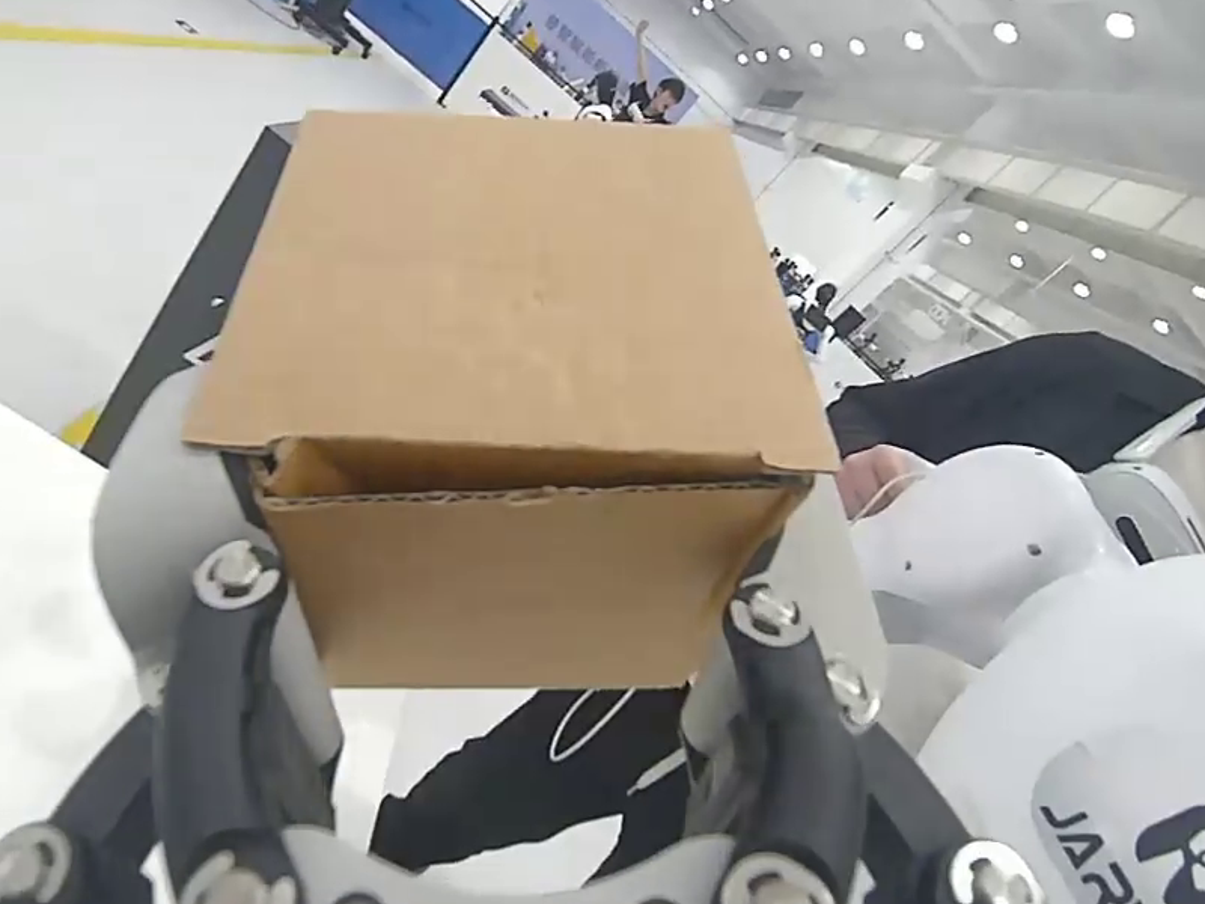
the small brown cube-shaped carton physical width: 3.3 inches.
